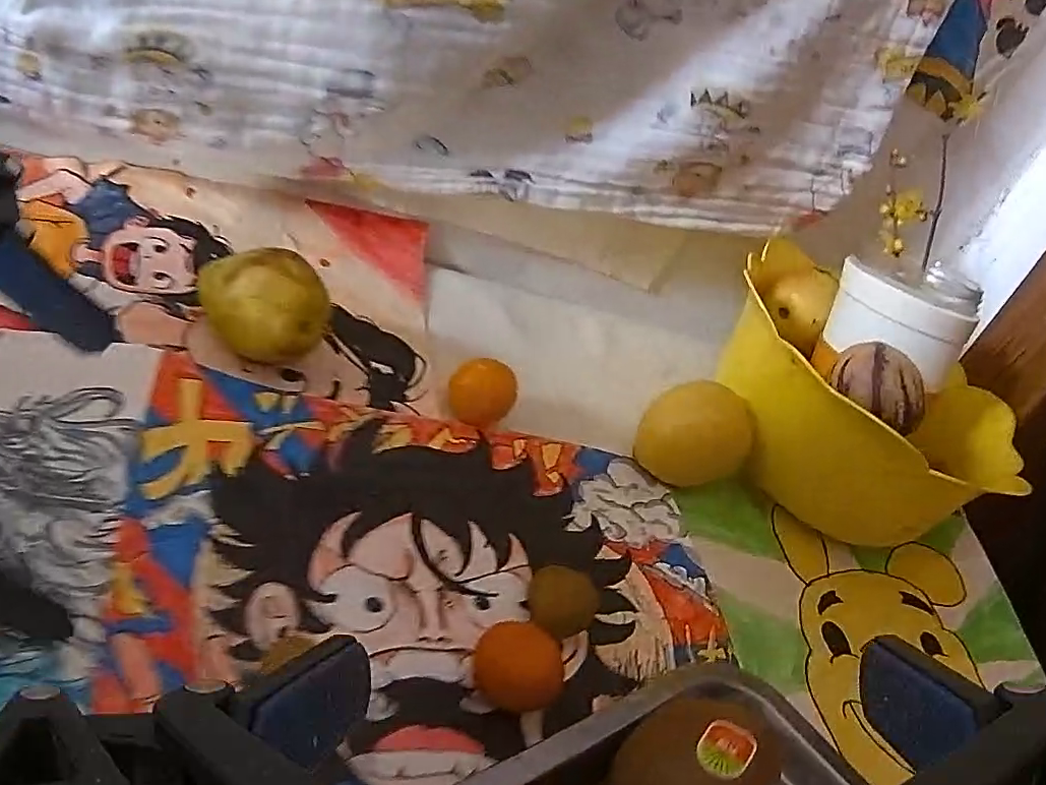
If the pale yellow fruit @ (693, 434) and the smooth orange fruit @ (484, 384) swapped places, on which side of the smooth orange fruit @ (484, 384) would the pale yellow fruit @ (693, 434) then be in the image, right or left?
left
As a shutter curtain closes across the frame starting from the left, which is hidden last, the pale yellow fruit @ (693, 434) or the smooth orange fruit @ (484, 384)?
the pale yellow fruit
